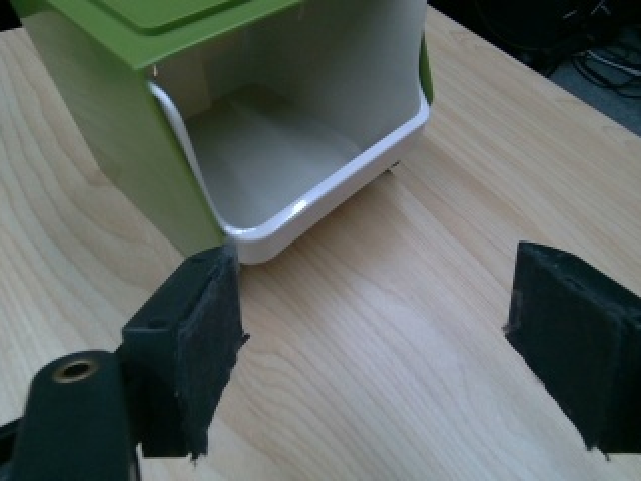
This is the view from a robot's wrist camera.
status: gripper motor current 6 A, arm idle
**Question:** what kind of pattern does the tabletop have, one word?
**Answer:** woodgrain

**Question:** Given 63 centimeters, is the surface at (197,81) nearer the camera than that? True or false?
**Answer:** true

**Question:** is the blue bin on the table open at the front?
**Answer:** It's open at the front, but the bin is green and white, not blue.

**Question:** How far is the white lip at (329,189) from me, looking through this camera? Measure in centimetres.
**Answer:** Roughly 20.9 centimeters from the viewpoint.

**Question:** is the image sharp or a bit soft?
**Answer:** It's a bit soft and grainy, with fine detail slightly blurred.

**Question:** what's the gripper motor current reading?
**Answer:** The gripper motor current is 6 A.

